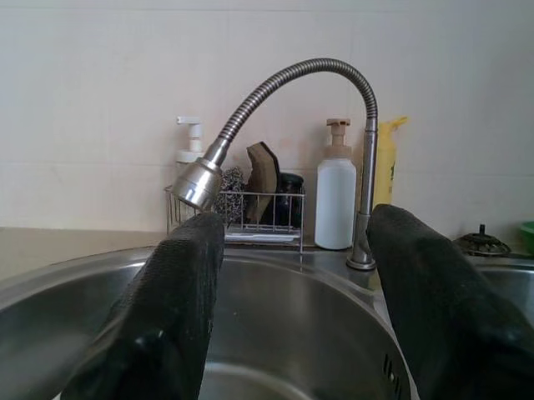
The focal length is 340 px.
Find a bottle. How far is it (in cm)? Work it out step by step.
Pixel: (336, 171)
Endpoints: (333, 249), (340, 119)
Apparent size = sqrt((340 - 333)^2 + (249 - 119)^2) = 130 px
Real size ≈ 18.5 cm
Distance = focal length * real size / apparent size = 340 * 18.5 / 130 = 48.4 cm
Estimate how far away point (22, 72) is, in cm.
52.9
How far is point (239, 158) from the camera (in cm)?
54.0
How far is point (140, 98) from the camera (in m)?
0.532
